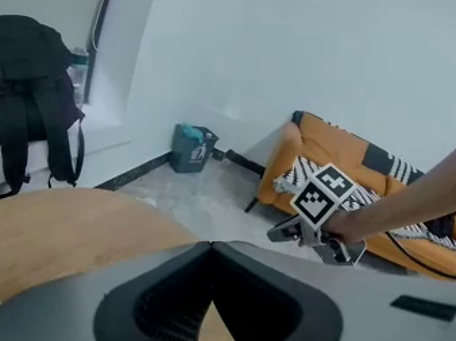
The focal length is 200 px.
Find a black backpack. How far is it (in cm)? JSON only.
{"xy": [30, 57], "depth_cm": 42.4}
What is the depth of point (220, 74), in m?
1.543
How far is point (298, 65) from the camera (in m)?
1.376
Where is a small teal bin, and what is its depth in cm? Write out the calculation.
Location: (189, 155)
Endpoints: (173, 146), (210, 152)
Size in pixels = sqrt((210 - 173)**2 + (152 - 146)**2) = 37 px
True size ~ 24.9 cm
Distance from the camera = focal length * true size / size in pixels = 200 * 24.9 / 37 = 134.6 cm
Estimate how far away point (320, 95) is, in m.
1.375
